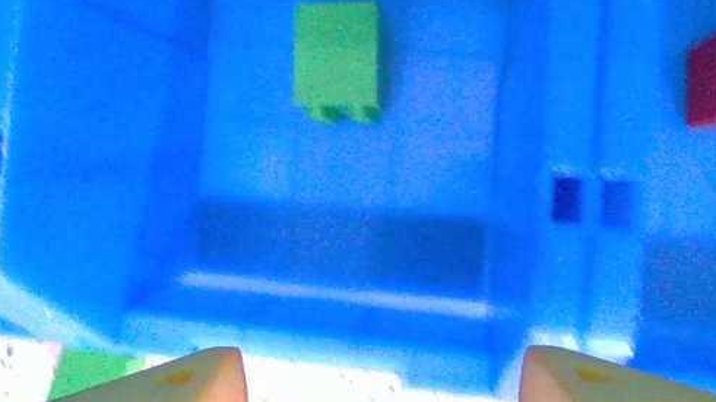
[request] Which thirds line would the low blue plastic tray seen at 135,193 have to cross the centre of the frame to reach: right or left?
[reply] right
[request] Which side of the frame, right or left, holds the low blue plastic tray seen at 135,193?
[reply] left
